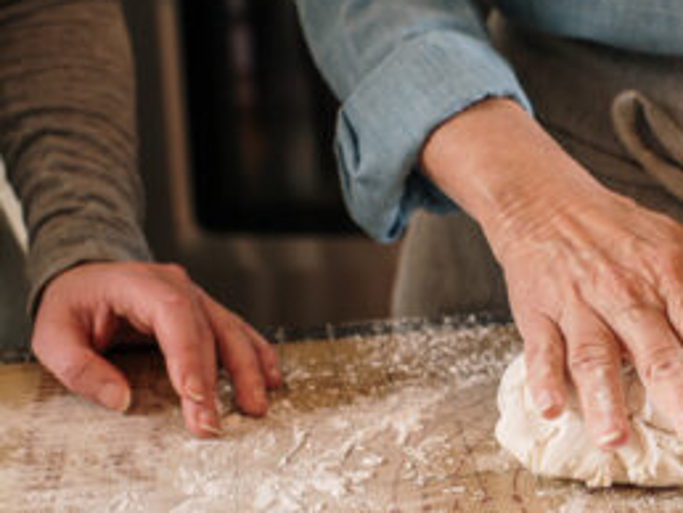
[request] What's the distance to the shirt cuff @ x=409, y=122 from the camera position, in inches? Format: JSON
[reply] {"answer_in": 32.9}
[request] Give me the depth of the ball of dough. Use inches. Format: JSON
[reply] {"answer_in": 30.3}
